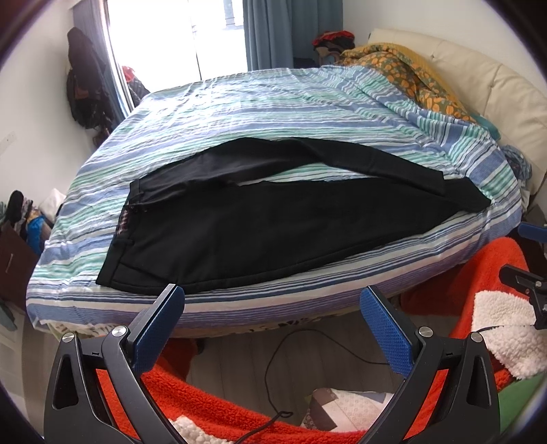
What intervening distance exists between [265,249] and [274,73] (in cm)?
153.3

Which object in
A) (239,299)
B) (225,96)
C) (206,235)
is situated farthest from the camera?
(225,96)

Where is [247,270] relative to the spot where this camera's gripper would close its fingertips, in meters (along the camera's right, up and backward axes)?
(-0.037, -0.030, -0.188)

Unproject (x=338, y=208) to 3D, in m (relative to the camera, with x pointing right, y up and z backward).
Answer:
(0.131, 0.039, -0.395)

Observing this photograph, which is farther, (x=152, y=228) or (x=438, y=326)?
(x=438, y=326)

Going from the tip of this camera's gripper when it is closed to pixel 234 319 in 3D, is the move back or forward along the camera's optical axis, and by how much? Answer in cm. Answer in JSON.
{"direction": "forward", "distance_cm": 16.6}

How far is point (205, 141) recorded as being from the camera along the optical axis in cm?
62.3

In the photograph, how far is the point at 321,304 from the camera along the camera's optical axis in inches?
11.91

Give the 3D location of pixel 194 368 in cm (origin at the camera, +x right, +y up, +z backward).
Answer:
(-28.4, -51.6, -61.5)

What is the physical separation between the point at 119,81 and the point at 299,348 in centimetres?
342.1

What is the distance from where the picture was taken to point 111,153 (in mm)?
692

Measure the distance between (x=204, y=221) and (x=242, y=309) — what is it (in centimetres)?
18.6

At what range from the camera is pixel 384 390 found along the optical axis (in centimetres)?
50.4

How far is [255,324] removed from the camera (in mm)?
308

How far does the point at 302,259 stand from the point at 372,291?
22.6cm

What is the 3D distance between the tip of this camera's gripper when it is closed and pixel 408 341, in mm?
89

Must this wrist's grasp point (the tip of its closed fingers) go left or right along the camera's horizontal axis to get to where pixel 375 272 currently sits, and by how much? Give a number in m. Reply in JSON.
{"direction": "right", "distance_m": 0.170}

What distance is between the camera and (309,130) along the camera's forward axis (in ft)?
2.096

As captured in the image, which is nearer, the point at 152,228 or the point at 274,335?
the point at 152,228

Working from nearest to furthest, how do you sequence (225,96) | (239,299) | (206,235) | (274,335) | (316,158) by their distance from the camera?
(239,299), (206,235), (316,158), (274,335), (225,96)

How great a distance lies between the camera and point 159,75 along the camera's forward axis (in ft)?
6.988

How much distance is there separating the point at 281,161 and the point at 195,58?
2643 millimetres

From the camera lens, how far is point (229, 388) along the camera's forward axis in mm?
571

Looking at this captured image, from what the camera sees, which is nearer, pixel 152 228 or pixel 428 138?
pixel 152 228

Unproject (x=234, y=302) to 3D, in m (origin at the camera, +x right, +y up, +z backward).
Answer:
(-0.055, -0.109, -0.296)

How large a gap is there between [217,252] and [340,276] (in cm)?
20.2

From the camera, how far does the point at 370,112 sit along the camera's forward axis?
75.0 cm
